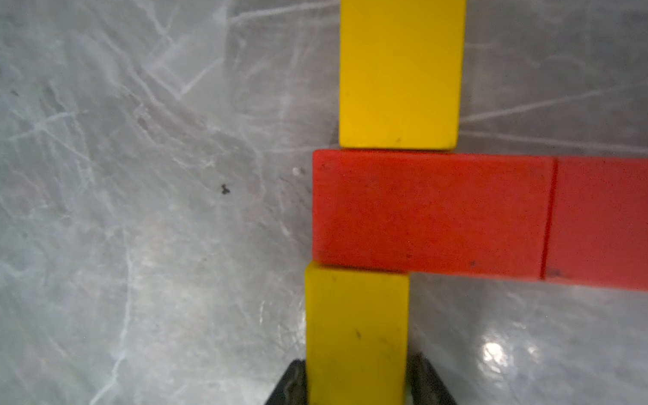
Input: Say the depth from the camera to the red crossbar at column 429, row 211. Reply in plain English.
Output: It's 0.07 meters away.
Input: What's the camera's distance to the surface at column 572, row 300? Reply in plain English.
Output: Maybe 0.08 meters.
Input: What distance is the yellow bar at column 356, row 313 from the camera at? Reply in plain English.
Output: Estimated at 0.08 meters.
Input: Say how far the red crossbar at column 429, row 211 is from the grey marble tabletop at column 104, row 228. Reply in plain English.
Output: I'd say 0.11 meters.
